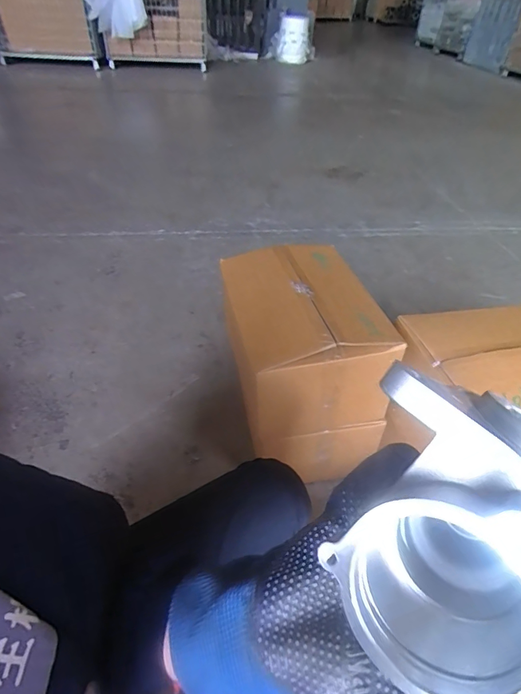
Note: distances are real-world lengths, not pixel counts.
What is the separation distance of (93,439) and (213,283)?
68.7 centimetres

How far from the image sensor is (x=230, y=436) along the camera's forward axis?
985 millimetres

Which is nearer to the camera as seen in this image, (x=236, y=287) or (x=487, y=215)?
(x=236, y=287)

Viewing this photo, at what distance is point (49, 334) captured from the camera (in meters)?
1.300

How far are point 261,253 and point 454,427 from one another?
734 mm

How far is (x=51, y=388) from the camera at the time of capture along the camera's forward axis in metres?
1.121

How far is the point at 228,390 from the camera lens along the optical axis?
1077mm

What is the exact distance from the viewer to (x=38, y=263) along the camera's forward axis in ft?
5.186

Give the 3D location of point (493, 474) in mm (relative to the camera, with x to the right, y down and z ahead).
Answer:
(92, 50, 158)

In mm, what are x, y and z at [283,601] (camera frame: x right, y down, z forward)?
(11, 125, 197)

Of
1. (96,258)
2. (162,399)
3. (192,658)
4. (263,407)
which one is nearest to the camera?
(192,658)

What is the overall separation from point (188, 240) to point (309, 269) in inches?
37.57

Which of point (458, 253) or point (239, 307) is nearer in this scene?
point (239, 307)

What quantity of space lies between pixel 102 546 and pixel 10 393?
1053mm

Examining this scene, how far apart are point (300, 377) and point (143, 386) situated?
24.36 inches

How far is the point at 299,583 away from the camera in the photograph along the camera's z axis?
20.0 cm

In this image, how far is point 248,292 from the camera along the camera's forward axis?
81.7 cm

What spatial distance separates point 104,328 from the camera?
1.314 m

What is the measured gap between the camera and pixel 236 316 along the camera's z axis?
0.795m

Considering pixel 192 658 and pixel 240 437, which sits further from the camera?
pixel 240 437

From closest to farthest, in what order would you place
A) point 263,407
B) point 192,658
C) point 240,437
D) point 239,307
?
point 192,658, point 263,407, point 239,307, point 240,437

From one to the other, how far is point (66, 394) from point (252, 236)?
1.001m

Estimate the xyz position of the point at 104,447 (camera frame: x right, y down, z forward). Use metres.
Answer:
(-0.383, 0.248, 0.983)
